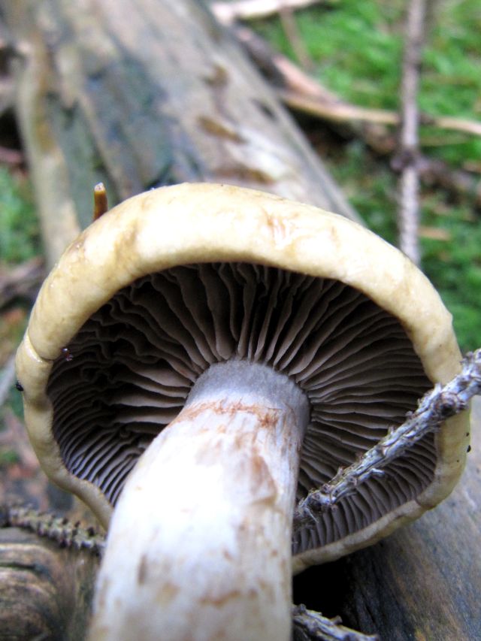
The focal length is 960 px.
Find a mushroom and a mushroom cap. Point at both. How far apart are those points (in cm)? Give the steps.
Mushroom: at (231, 402), depth ≈ 14.4 cm
Mushroom cap: at (268, 252), depth ≈ 12.5 cm
Gap across the image ≈ 2.2 cm
Depth gap = 14.4 − 12.5 = 1.9 cm
Distance = √(gap across the image² + depth gap²) = √(2.2² + 1.9²) = 2.9 cm
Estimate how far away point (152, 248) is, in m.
0.127
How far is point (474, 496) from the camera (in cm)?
16.2
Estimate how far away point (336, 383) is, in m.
0.153
